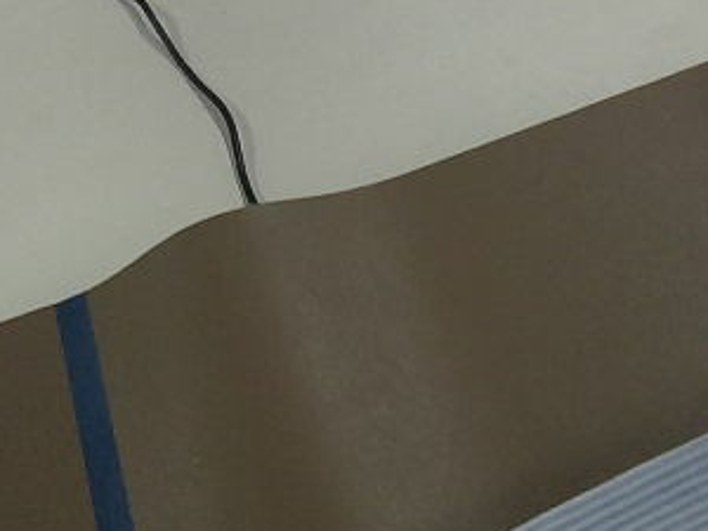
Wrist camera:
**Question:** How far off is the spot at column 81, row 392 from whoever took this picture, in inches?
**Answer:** 11.9 in.

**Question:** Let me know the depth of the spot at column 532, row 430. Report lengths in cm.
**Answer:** Roughly 27.4 cm from the viewpoint.

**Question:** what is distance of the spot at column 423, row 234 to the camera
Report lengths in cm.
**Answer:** 31.3 cm from the camera.

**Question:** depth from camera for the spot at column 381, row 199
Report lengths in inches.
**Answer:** Roughly 12.6 in.

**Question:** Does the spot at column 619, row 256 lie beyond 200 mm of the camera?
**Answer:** Yes.

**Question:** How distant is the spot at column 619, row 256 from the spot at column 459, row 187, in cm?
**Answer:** Around 5.0 cm, point to point.

